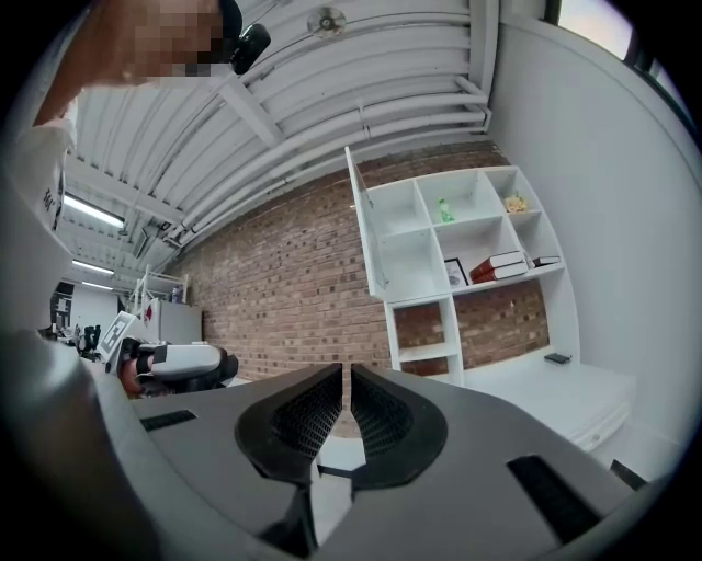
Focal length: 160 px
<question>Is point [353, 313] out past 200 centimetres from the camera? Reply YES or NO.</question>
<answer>NO</answer>
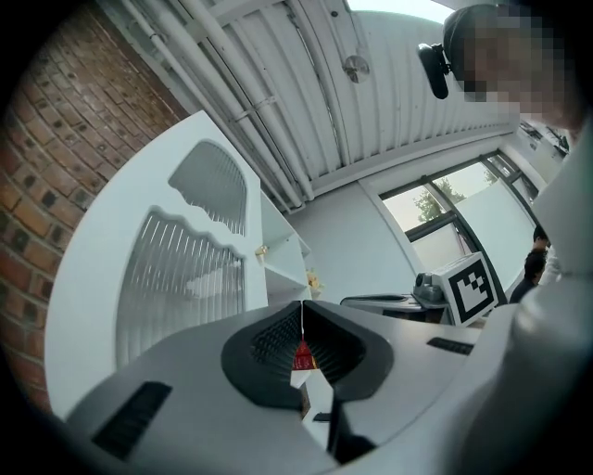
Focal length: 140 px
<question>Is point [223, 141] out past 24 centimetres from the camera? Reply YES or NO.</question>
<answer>YES</answer>
